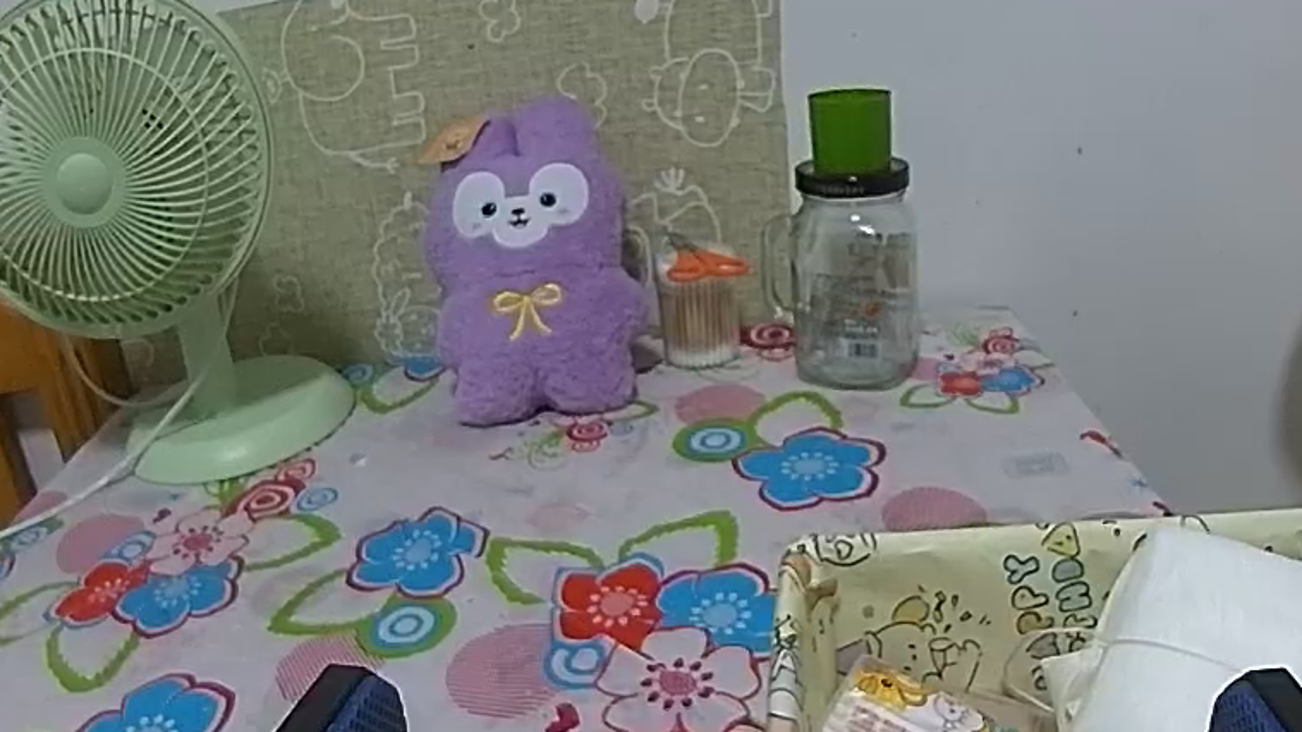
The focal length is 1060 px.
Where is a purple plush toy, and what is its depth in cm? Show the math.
Location: (540, 306)
Opposite edges: (432, 274), (620, 249)
Span in pixels = √((620 - 432)² + (274 - 249)²) = 190 px
True span ≈ 12.8 cm
Distance from the camera = focal length × true span / span in pixels = 1060 × 12.8 / 190 = 71.4 cm
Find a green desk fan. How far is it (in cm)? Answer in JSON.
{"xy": [102, 121], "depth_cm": 48.3}
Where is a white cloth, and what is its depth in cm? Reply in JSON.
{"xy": [1199, 609], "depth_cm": 28.8}
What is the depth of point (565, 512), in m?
0.562
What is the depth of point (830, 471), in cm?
59.2
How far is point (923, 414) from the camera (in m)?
0.649
